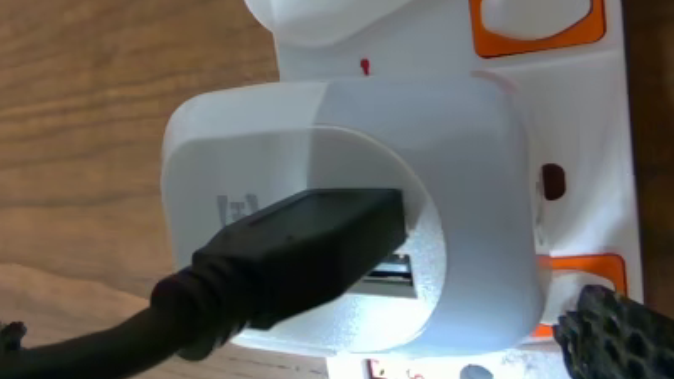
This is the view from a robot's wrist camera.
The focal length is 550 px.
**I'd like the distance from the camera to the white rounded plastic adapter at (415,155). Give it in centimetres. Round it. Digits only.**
8

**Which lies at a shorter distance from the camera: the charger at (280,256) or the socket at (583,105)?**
charger

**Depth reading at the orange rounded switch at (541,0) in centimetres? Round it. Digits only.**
10

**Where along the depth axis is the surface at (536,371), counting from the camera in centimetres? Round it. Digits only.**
12

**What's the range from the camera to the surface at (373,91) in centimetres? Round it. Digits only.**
9

